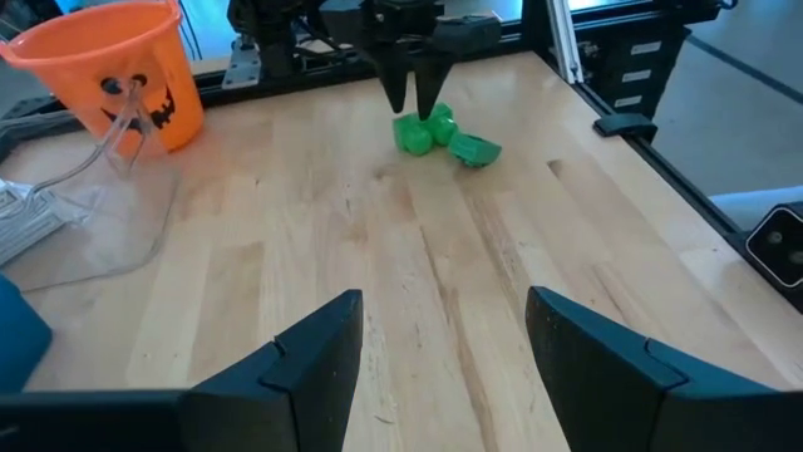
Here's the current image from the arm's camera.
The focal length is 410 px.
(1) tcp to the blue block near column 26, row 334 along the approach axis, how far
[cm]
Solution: 15.3
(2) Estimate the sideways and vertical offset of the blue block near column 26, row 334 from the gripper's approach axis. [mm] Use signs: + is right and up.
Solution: (-287, -117)
